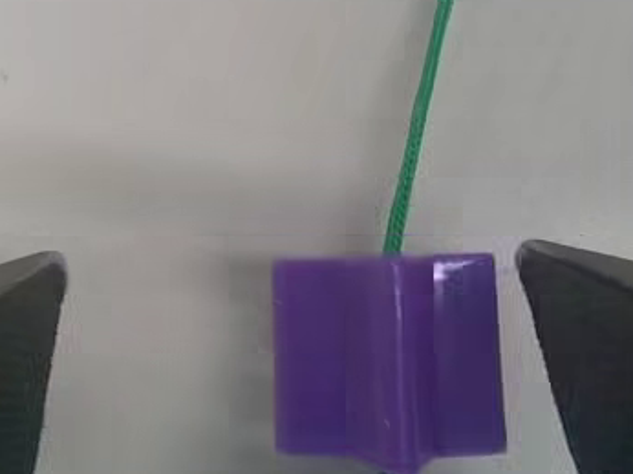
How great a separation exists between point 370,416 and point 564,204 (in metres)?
0.050

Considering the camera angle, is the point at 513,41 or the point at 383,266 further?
the point at 513,41

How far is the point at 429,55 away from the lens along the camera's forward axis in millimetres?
119

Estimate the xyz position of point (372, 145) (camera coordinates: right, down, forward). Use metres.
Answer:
(0.009, -0.015, 0.118)

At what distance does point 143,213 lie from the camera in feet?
0.384

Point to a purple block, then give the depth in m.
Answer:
(388, 357), 0.091 m

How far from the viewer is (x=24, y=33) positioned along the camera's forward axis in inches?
4.65

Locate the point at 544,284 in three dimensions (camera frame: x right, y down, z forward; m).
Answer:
(0.029, 0.006, 0.098)

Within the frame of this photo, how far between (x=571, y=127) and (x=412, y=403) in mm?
55

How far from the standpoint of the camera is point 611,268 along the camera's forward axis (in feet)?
0.288

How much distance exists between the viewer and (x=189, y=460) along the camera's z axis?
0.370ft

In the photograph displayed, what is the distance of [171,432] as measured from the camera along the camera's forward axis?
11.3cm

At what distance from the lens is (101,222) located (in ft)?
0.382

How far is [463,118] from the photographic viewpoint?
119 mm

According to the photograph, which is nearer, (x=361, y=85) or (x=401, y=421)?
(x=401, y=421)

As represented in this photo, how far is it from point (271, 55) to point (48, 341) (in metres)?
0.059
